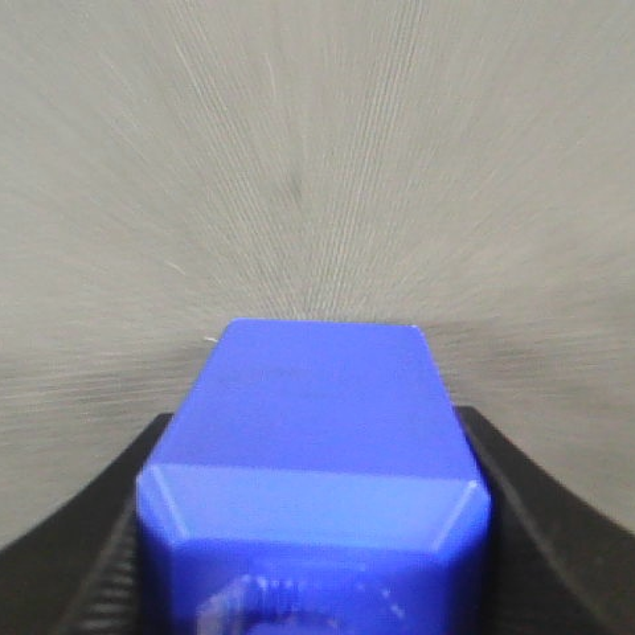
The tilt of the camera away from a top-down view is 2 degrees.
